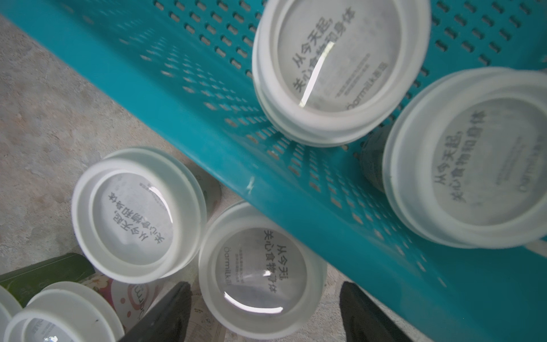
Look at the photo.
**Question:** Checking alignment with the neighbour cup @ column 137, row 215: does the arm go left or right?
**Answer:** Left

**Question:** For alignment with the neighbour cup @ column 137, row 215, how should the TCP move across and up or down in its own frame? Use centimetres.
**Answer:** Left 7.4 cm; up 2.2 cm

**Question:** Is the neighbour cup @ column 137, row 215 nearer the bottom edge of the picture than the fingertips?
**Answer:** No

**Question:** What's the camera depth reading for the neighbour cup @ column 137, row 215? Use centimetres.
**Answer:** 11.0 cm

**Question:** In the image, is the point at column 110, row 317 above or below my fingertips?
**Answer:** Below

